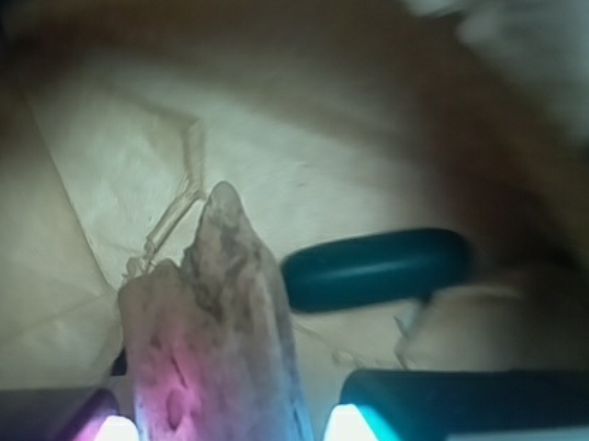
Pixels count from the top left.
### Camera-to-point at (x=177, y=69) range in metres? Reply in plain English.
About 0.191 metres.

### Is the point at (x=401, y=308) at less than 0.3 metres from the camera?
Yes

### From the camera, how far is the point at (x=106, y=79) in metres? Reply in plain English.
The point at (x=106, y=79) sits about 0.192 metres away.

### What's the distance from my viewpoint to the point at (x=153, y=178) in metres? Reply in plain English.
It's roughly 0.193 metres from the lens.

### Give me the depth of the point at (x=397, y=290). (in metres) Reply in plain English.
It's about 0.201 metres away.

